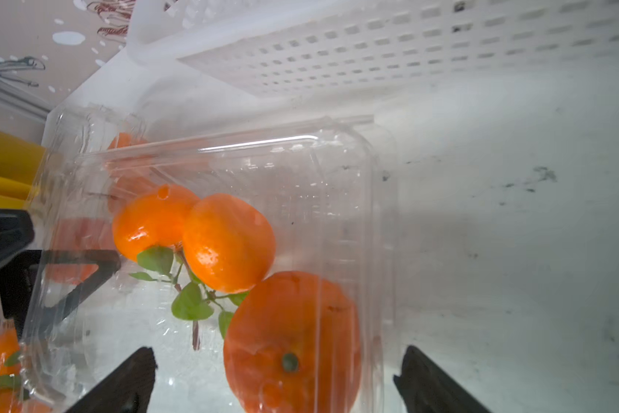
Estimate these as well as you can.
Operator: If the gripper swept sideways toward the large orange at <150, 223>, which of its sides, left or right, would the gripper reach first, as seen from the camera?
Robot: right
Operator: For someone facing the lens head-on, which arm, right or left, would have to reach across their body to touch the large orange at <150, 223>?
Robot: left
